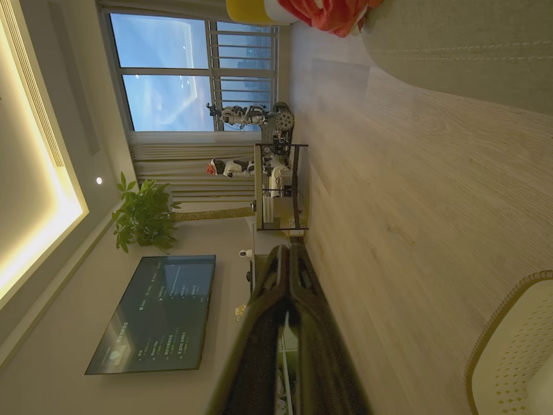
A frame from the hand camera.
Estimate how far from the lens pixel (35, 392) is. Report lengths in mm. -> 1993 mm
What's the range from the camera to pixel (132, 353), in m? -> 2.191 m
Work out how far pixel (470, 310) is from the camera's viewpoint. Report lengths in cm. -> 65.4 cm
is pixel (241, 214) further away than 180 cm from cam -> Yes
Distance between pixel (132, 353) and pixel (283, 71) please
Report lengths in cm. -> 320.4 cm
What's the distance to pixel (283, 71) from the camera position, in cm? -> 343.8 cm
